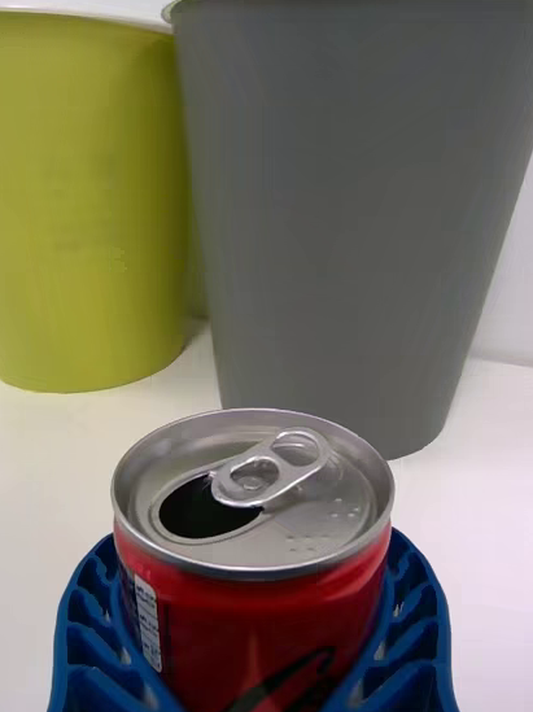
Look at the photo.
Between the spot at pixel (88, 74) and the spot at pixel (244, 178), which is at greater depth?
the spot at pixel (88, 74)
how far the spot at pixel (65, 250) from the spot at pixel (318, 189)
about 173 millimetres
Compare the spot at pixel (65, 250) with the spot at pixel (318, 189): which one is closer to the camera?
the spot at pixel (318, 189)
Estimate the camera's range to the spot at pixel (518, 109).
about 216 millimetres
